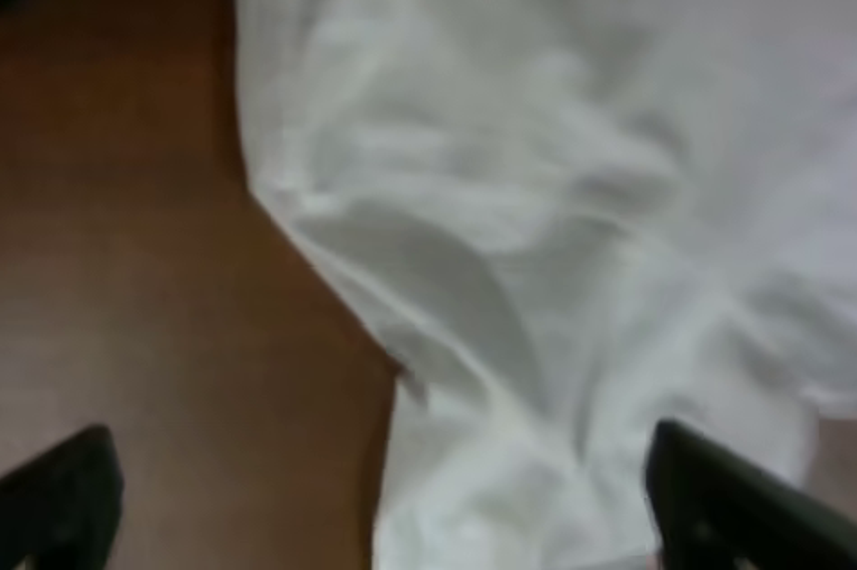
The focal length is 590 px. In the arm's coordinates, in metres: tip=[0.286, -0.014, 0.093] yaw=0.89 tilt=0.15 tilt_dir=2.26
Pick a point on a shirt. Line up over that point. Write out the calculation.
Shirt: pixel (585, 192)
Spot straight below the gripper: (376, 252)
Error right in the picture ~ 0.068 m
Error up in the picture ~ 0.021 m
Picture right, in the arm's axes = (cos(yaw), sin(yaw)) = (cos(0.89), sin(0.89)) = (0.629, 0.777)
Picture up, in the arm's axes = (-sin(yaw), cos(yaw)) = (-0.777, 0.629)
Move = error right * picture right + error up * picture up = 0.068 * (0.629, 0.777) + 0.021 * (-0.777, 0.629) = (0.026, 0.066) m
Target = tip + move = (0.286, -0.014) + (0.026, 0.066) = (0.312, 0.052) m
Length of the move = sqrt(0.026**2 + 0.066**2) = 0.071 m
Lined up to begin with (within 0.02 m)? 0.071 >= 0.02, so no
